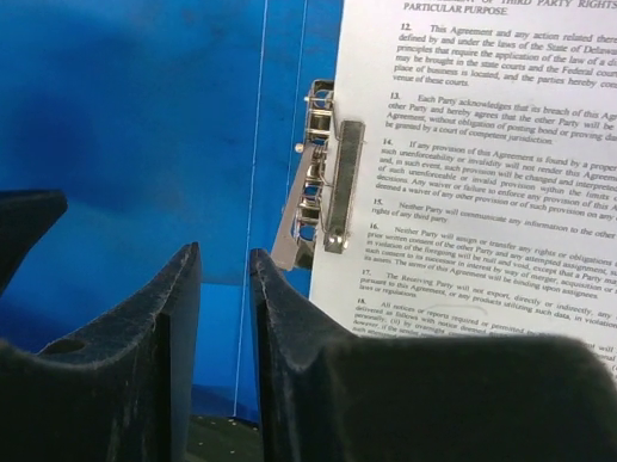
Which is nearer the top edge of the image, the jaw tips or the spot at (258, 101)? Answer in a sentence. The spot at (258, 101) is closer to the top edge than the jaw tips.
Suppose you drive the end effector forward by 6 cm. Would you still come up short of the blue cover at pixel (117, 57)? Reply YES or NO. YES
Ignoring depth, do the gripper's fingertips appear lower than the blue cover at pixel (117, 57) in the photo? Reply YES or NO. YES.
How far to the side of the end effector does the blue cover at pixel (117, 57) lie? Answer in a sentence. The TCP must translate sideways to align with the blue cover at pixel (117, 57), by 2.4 in to the left.
